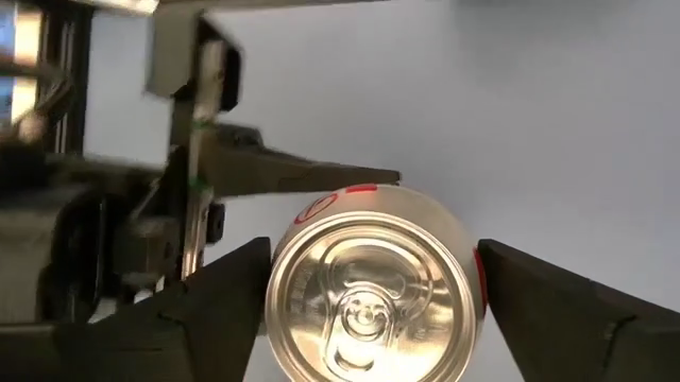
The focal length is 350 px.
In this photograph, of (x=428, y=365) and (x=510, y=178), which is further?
(x=510, y=178)

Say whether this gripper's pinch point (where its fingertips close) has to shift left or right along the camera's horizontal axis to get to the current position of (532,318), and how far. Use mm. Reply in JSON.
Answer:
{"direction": "right", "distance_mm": 34}

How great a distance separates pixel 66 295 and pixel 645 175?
252 millimetres

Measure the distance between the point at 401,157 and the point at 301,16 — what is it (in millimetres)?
163

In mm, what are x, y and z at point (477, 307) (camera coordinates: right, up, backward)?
(32, -27, -82)

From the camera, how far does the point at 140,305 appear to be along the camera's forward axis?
0.064 metres

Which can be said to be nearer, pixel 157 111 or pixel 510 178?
pixel 510 178

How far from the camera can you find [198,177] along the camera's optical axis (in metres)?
0.141

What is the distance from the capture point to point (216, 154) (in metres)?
0.143

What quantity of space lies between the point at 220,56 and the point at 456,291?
0.404ft

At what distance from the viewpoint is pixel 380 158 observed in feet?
0.832

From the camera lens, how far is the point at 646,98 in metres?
0.175

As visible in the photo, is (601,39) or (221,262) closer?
(221,262)

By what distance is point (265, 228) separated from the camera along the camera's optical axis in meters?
0.324

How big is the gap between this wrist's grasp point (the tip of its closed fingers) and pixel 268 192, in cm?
6.5

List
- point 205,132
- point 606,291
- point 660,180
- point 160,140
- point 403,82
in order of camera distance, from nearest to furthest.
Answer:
point 606,291
point 205,132
point 660,180
point 403,82
point 160,140

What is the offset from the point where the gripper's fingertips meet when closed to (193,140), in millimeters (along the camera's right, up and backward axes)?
(-70, 40, -28)

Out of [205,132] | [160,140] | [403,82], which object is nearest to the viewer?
[205,132]

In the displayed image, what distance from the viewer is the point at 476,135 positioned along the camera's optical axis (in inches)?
8.62

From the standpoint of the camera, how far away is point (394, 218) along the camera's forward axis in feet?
0.274

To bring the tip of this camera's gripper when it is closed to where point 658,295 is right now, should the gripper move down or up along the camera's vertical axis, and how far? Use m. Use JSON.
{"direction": "down", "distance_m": 0.031}

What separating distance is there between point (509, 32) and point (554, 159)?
0.277 ft

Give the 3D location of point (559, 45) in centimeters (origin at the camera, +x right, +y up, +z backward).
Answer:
(12.5, 8.6, -19.7)

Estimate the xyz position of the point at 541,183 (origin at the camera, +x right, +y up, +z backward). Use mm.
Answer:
(115, 6, -198)

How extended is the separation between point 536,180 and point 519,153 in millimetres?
19

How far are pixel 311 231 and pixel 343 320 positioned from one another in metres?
0.024

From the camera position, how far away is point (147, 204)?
11.6 cm
